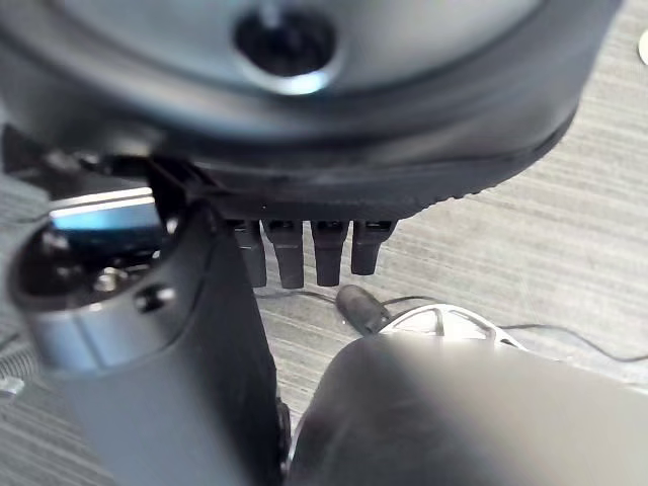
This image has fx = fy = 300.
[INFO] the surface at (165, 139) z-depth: 52 millimetres
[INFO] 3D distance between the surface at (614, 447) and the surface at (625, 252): 722 millimetres
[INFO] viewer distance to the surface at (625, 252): 618 millimetres
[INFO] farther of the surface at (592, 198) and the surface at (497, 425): the surface at (592, 198)
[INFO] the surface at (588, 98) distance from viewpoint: 631 millimetres
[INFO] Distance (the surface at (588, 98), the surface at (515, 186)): 247 millimetres
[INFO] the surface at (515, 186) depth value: 623 millimetres
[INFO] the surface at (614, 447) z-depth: 112 millimetres
